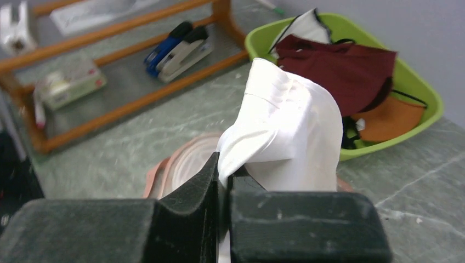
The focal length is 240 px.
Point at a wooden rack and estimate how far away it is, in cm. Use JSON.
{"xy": [20, 91], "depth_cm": 44.8}
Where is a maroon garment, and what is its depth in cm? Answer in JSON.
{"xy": [349, 67], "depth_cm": 42.7}
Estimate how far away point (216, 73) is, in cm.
56.4
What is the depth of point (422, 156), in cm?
45.3
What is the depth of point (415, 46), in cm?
49.2
